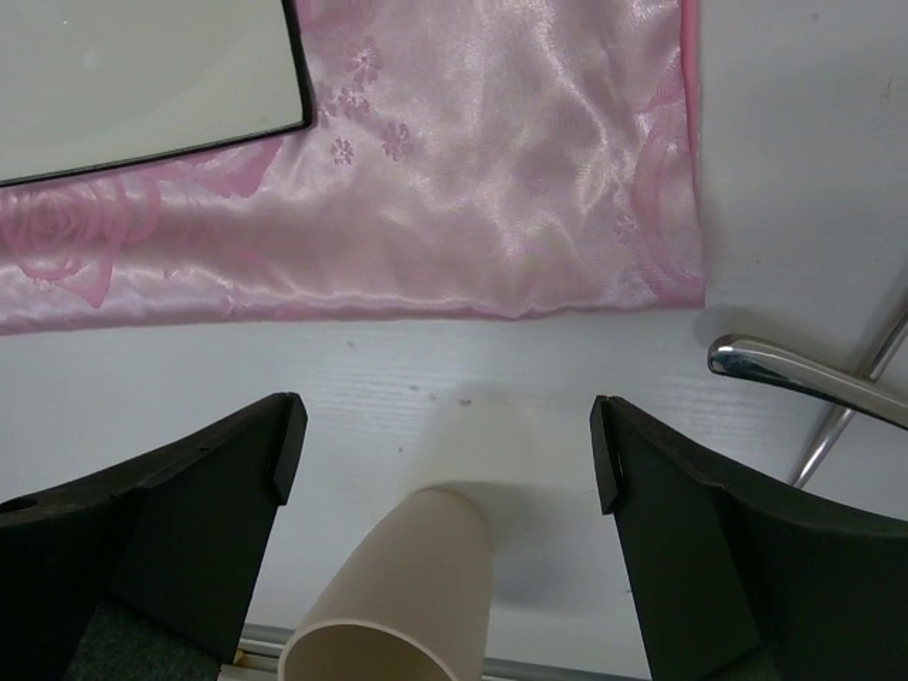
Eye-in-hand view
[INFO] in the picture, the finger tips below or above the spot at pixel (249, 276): below
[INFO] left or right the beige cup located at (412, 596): left
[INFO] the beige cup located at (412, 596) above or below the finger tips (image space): below
